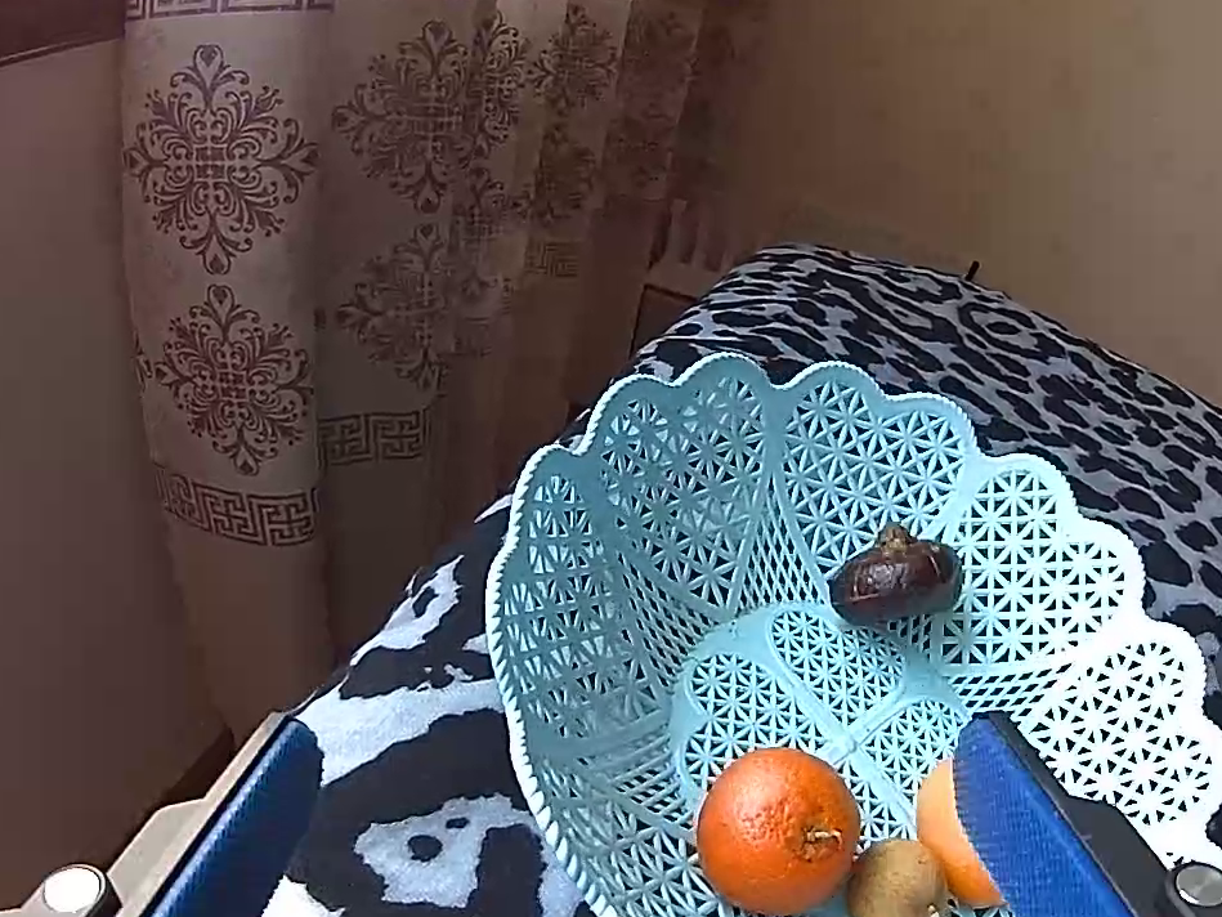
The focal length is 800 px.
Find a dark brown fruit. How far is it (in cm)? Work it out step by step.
Pixel: (893, 575)
Opposite edges: (853, 624), (943, 544)
Size in the image = √((943 − 853)² + (624 − 544)²) = 120 px
Actual size ≈ 3.8 cm
Depth = focal length × actual size ÷ size in the image = 800 × 3.8 ÷ 120 = 25.3 cm
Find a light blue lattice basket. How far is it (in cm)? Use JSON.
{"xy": [639, 558], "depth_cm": 22.4}
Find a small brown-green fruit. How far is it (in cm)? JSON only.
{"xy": [896, 889], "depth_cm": 16.6}
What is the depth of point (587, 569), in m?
0.205
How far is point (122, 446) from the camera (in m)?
0.534
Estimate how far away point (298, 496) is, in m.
0.581
